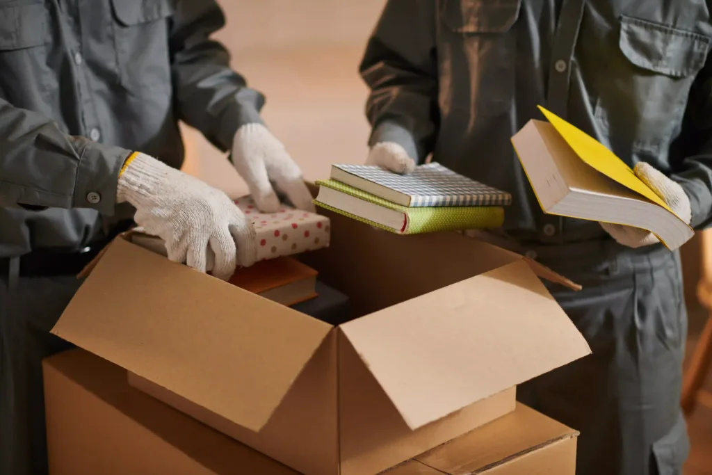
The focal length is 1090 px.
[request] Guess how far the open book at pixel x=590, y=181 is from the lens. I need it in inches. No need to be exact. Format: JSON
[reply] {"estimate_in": 45}
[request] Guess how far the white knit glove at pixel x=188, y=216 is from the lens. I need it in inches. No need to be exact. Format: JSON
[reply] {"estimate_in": 46}
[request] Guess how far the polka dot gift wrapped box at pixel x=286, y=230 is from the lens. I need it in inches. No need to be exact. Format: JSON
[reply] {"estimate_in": 49}
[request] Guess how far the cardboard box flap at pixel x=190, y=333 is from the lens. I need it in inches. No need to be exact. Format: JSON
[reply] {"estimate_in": 42}
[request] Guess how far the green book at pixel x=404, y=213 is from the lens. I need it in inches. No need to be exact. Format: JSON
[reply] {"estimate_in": 45}
